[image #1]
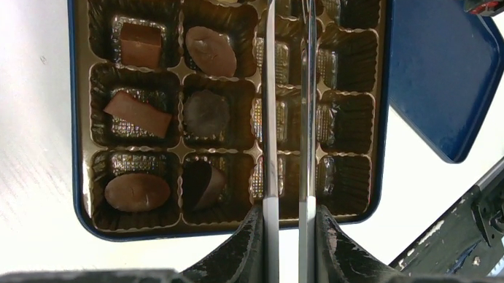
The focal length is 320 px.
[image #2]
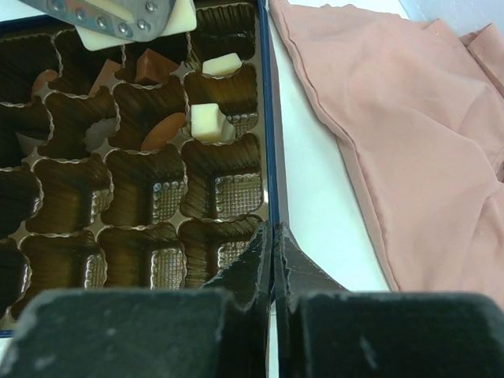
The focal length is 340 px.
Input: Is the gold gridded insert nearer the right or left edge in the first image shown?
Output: left
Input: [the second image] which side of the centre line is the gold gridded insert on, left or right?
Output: left
